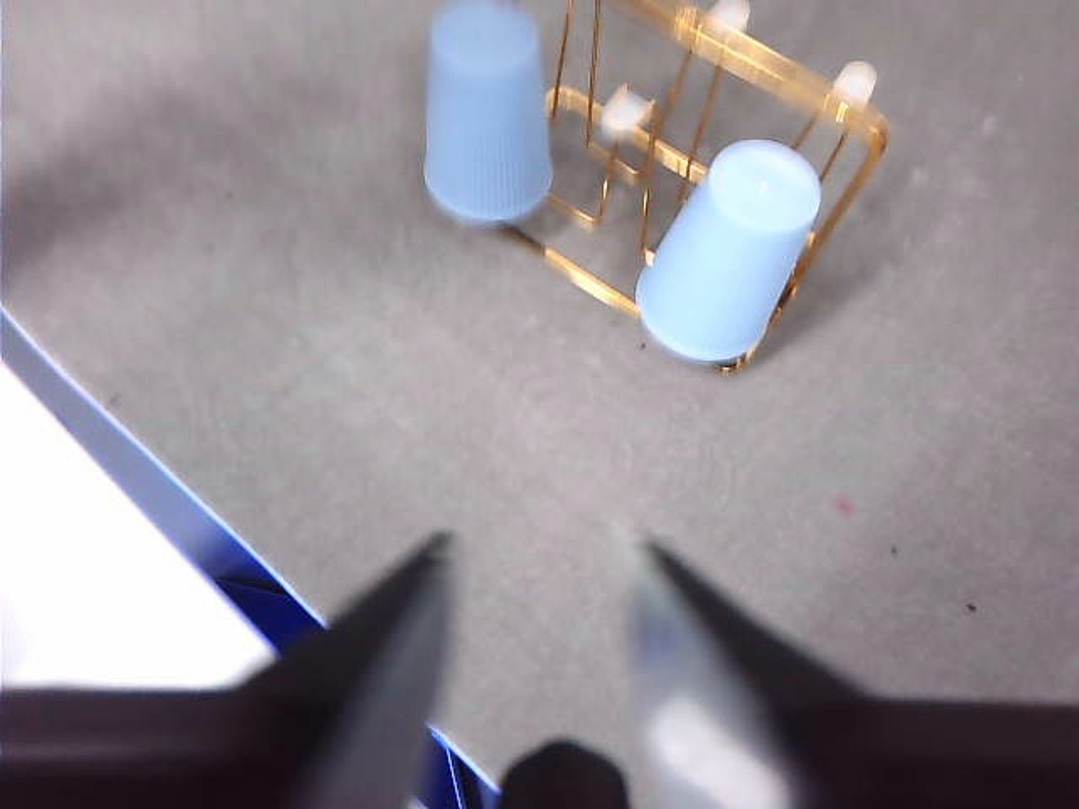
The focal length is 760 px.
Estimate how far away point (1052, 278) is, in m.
0.535
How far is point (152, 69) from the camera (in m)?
0.558
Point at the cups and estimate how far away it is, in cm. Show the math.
Location: (486, 115)
Opposite edges: (425, 112), (547, 112)
Span in the image = 547 - 425 = 122 px
Actual span ~ 6.7 cm
Depth = focal length * actual span / span in the image = 760 * 6.7 / 122 = 41.7 cm
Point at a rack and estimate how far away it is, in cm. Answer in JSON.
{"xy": [582, 275], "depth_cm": 51.4}
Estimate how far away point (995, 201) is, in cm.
55.7
